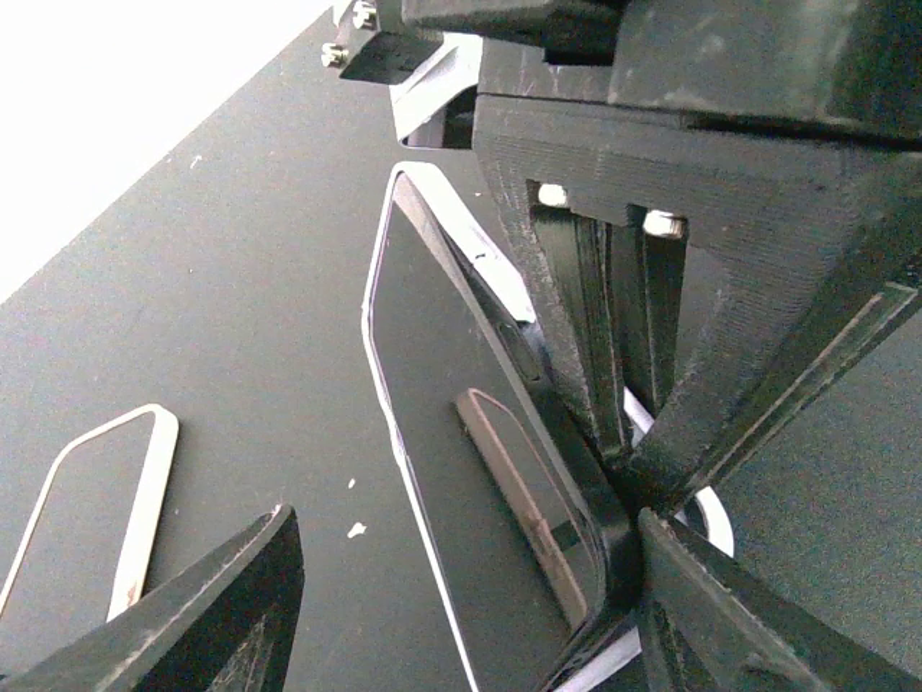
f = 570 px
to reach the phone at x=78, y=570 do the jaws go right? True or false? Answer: False.
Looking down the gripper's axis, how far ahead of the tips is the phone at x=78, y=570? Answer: 9.6 cm.
